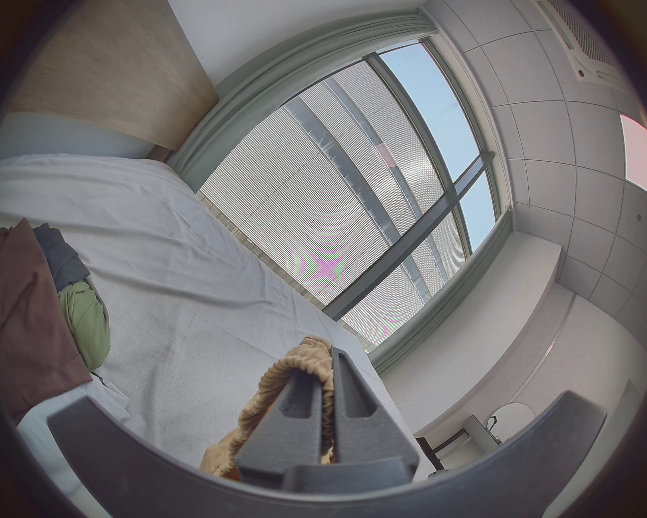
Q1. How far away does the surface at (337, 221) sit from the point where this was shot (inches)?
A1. About 49.5 inches

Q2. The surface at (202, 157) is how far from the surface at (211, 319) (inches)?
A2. About 34.8 inches

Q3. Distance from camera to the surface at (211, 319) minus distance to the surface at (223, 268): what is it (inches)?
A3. About -8.8 inches

